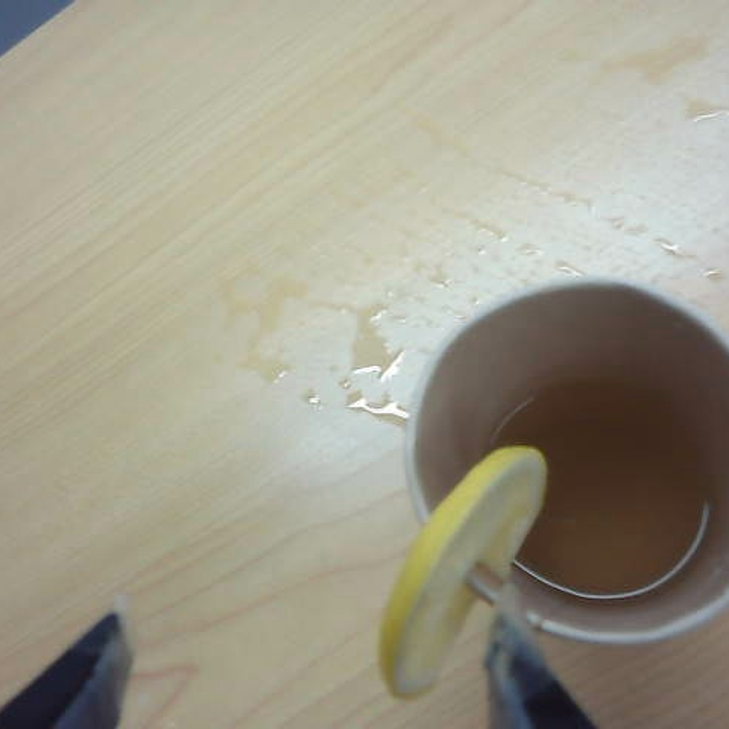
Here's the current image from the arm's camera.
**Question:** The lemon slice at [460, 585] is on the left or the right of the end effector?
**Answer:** right

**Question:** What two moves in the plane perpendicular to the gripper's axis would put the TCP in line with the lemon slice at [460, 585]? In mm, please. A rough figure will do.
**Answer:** right by 27 mm, down by 24 mm

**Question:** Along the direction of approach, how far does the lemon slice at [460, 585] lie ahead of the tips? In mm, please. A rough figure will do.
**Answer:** 33 mm

